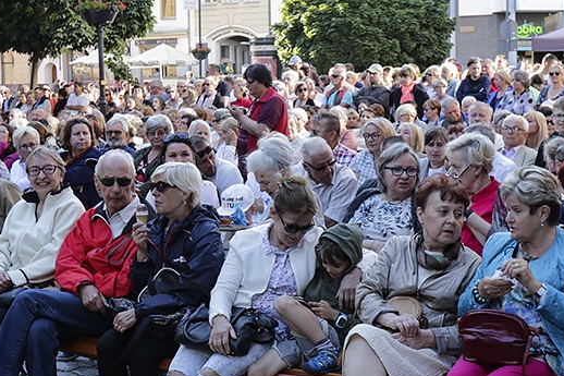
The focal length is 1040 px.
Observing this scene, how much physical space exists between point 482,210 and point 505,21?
142 feet

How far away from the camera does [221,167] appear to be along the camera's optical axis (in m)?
8.55

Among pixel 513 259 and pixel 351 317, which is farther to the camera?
pixel 351 317

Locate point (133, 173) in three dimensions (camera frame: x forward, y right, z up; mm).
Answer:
(6406, -912, 87)

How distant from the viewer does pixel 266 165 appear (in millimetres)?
7420

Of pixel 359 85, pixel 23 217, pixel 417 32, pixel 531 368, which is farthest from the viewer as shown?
pixel 417 32

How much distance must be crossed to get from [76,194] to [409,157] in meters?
3.09

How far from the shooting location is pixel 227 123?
36.0 feet

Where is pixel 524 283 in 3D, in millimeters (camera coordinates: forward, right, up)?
(4586, 1071, -424)

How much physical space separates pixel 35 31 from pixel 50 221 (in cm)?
1708

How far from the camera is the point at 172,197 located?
591 centimetres

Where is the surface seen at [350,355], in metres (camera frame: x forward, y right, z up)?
(4.88, 0.32, -0.79)

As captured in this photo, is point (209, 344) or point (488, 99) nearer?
point (209, 344)

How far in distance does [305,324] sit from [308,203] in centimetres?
66

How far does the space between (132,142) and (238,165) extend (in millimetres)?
1229

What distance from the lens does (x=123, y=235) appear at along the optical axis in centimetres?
627

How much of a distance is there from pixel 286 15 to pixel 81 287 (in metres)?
34.2

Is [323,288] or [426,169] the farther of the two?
[426,169]

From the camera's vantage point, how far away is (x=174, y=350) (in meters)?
5.68

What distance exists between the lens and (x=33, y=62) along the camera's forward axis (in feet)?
78.2

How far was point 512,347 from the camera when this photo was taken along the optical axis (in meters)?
4.56

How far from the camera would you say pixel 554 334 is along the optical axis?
15.4 feet

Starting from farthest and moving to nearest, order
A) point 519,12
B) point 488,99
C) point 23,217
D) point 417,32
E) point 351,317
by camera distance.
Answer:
point 519,12 > point 417,32 > point 488,99 > point 23,217 > point 351,317
